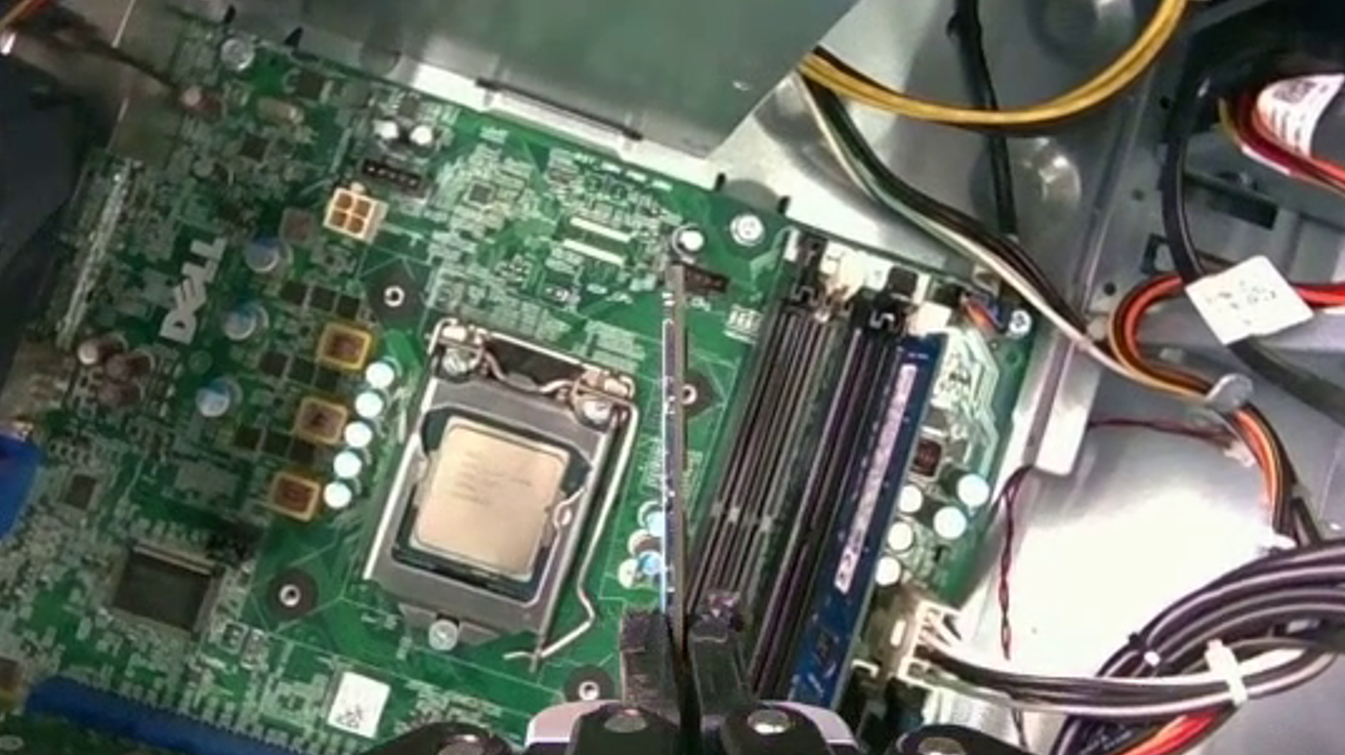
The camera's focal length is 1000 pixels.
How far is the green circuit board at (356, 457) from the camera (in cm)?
24.0
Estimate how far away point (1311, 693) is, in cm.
27.2
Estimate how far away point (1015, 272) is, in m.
0.245
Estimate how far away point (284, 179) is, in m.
0.242
